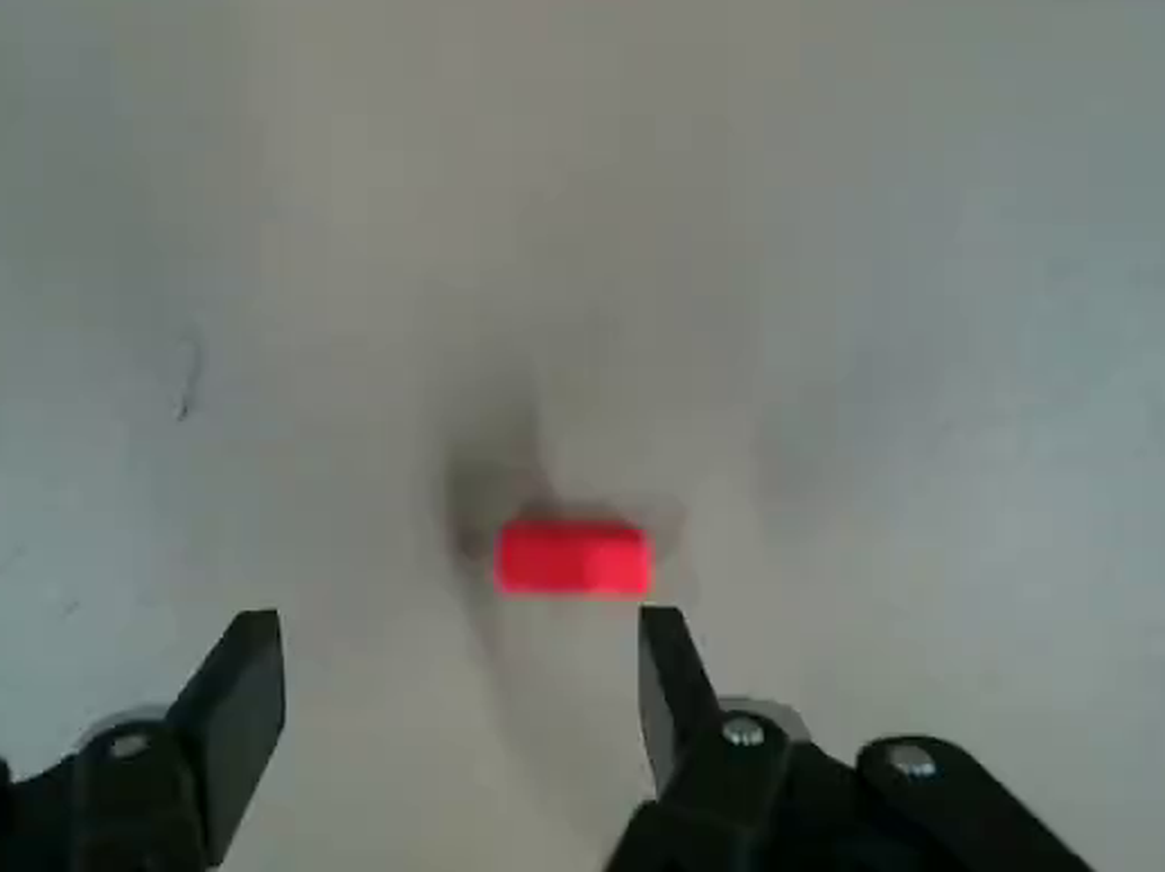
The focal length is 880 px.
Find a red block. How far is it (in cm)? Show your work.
Position in the image: (544, 555)
Endpoints: (496, 554), (652, 560)
Size in the image = sqrt((652 - 496)^2 + (560 - 554)^2) = 156 px
Real size ≈ 3.2 cm
Distance from the camera = focal length * real size / size in the image = 880 * 3.2 / 156 = 18.1 cm
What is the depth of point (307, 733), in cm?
19.7
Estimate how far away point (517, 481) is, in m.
0.189
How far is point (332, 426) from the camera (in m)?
0.190
